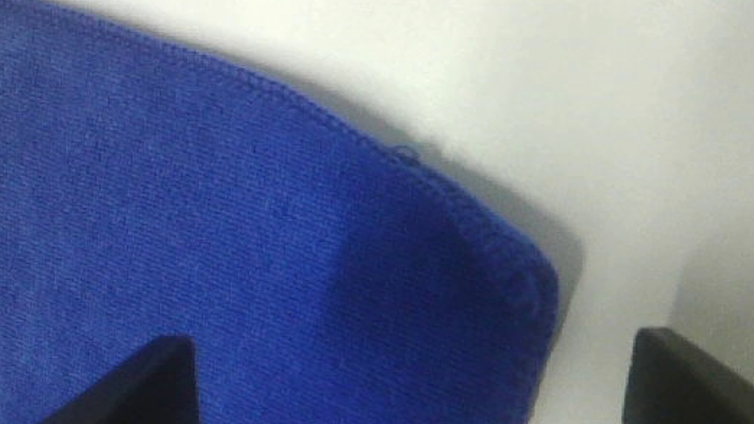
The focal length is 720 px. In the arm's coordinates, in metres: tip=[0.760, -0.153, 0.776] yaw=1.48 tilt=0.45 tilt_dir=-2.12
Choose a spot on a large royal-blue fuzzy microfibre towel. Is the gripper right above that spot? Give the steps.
Large royal-blue fuzzy microfibre towel: pixel (144, 189)
Going straight down, the gripper lands at: (467, 321)
Offset right in the image ≈ -0.084 m
Offset up in the image ≈ 0.021 m
Image right, in the arm's axes = (cos(yaw), sin(yaw)) = (cos(1.48), sin(1.48)) = (0.091, 0.996)
Image up, in the arm's axes = (-sin(yaw), cos(yaw)) = (-0.996, 0.091)
Move = offset right × image right + offset up × image up = -0.084 × (0.091, 0.996) + 0.021 × (-0.996, 0.091) = (-0.029, -0.082) m
New position = tip + move = (0.760, -0.153) + (-0.029, -0.082) = (0.731, -0.235) m
Distance to move = √((-0.029)² + (-0.082)²) = 0.087 m
Lined up (within 0.02 m)? 0.087 ≥ 0.02, so no
